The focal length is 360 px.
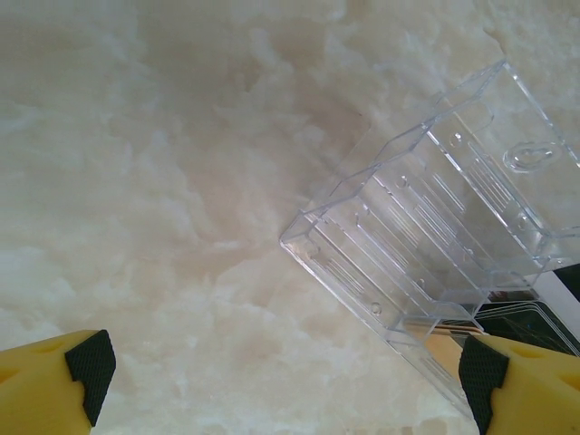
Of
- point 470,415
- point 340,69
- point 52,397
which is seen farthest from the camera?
point 470,415

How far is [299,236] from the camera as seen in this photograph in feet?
0.716

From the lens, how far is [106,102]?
18.5 cm

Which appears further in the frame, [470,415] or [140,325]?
[470,415]

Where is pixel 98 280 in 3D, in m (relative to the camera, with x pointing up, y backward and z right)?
(-0.030, -0.179, -0.094)

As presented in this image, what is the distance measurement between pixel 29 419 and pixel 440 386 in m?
0.255

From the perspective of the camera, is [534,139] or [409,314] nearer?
[409,314]

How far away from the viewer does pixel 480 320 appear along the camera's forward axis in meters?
0.205

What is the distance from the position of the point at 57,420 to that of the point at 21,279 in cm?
12.3

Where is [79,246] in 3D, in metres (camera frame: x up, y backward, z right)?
(-0.013, -0.177, -0.102)

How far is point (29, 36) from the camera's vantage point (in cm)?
17.4

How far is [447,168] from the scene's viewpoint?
26.2 cm

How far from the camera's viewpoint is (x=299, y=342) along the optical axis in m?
0.215

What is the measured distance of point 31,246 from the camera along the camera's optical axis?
17.0cm

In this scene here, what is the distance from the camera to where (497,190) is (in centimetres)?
27.9

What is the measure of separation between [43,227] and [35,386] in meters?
0.130

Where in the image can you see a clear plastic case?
(426, 208)
